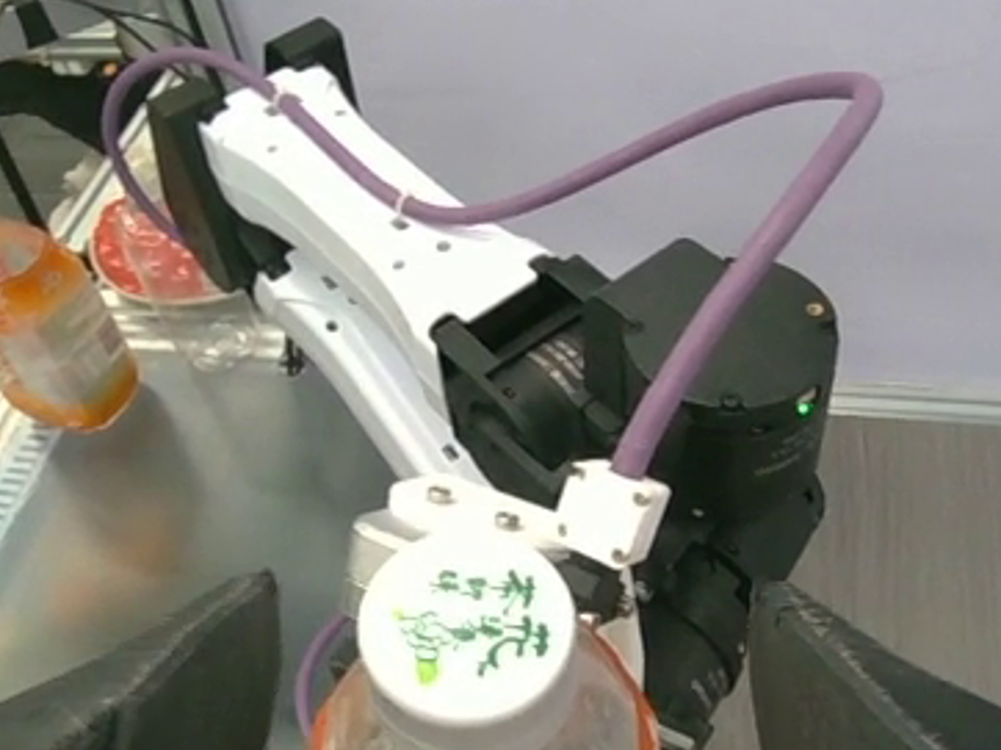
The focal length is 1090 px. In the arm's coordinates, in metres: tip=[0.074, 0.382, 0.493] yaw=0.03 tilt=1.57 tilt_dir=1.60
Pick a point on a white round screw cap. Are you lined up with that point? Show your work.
White round screw cap: at (465, 626)
Where the gripper would land if lowered straight down: (509, 599)
Error right in the image ~ -0.005 m
Error up in the image ~ -0.007 m
Image right, in the arm's axes = (cos(yaw), sin(yaw)) = (cos(0.03), sin(0.03)) = (1.000, 0.030)
Image up, in the arm's axes = (-sin(yaw), cos(yaw)) = (-0.030, 1.000)
Move = error right * image right + error up * image up = -0.005 * (1.000, 0.030) + (-0.007) * (-0.030, 1.000) = (-0.005, -0.007) m
Goal = tip + move = (0.074, 0.382) + (-0.005, -0.007) = (0.069, 0.375) m
Distance to move = sqrt((-0.005)**2 + (-0.007)**2) = 0.009 m
Lined up (within 0.02 m)? 0.009 < 0.02, so yes
